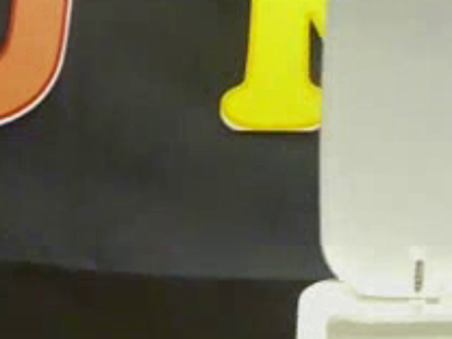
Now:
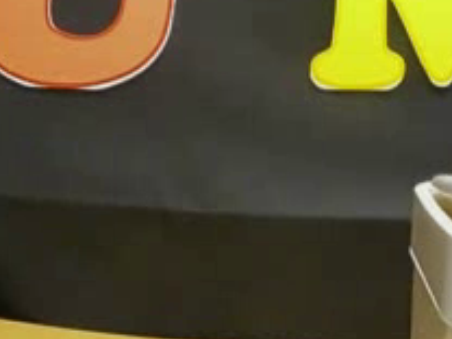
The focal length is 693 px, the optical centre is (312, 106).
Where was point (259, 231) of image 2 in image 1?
[161, 292]
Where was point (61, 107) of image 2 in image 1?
out of view
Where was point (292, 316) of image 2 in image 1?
out of view
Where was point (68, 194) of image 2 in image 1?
out of view
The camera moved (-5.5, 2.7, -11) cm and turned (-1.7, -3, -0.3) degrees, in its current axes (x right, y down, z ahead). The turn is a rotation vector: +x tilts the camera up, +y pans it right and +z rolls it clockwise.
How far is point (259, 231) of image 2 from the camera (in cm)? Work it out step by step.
Same point in image 1: (161, 292)
Lens distortion: too large to triangulate
Depth by eye: about 76.8 cm
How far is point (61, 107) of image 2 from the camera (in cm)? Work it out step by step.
Same point in image 1: out of view, so can't triangulate
Depth by eye: about 78.2 cm
